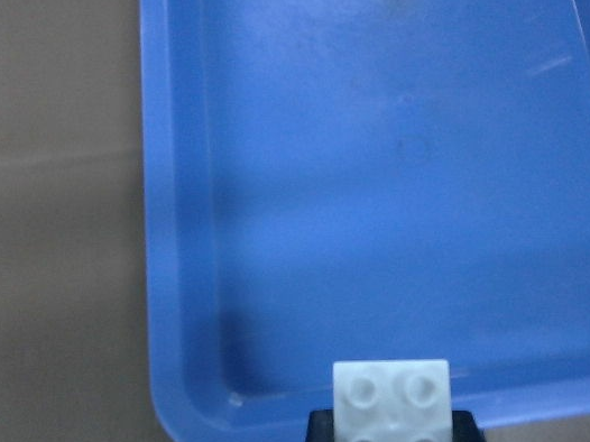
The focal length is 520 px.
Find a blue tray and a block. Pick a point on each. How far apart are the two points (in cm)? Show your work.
Blue tray: at (398, 167), depth ≈ 24.0 cm
Block: at (393, 405), depth ≈ 14.6 cm
Difference in the image plane ≈ 8.3 cm
Depth difference = 24.0 - 14.6 = 9.4 cm
Distance = √(difference in the image plane² + depth difference²) = √(8.3² + 9.4²) = 12.5 cm
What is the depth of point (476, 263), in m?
0.231
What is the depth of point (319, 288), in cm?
22.4
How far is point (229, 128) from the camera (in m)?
0.235
